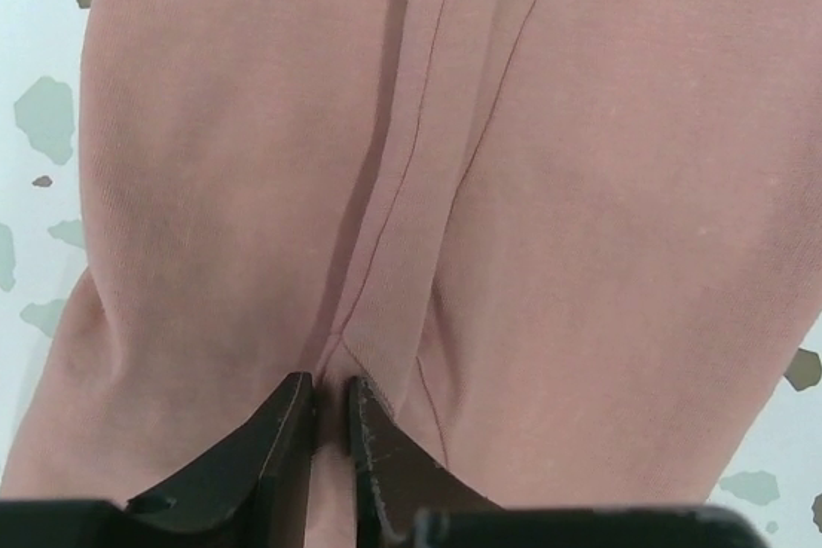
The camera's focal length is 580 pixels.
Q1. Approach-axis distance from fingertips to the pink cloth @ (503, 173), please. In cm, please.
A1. approx. 4.3 cm

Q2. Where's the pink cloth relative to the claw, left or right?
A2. right

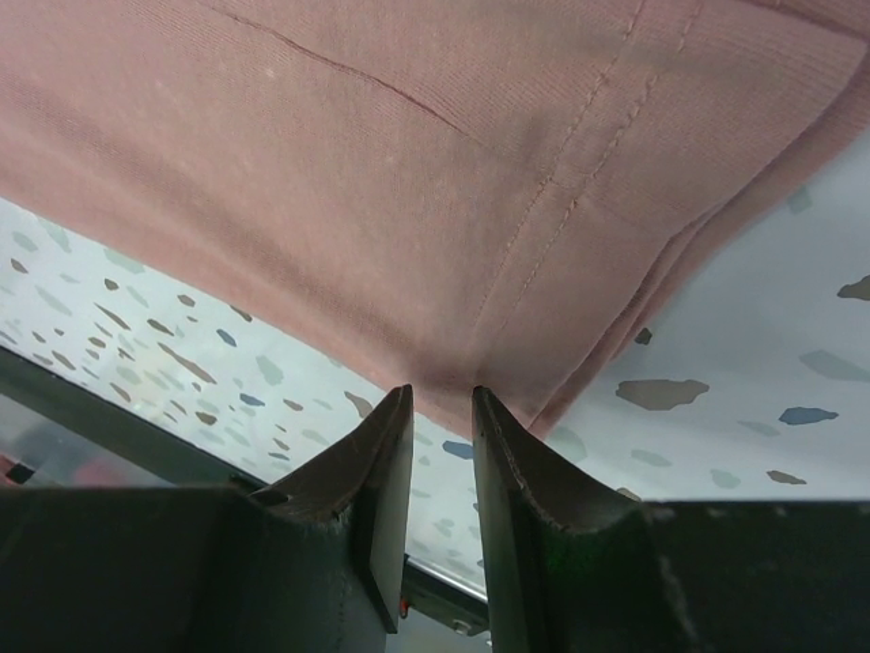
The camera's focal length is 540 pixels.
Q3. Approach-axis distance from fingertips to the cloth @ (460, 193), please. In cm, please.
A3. approx. 0.9 cm

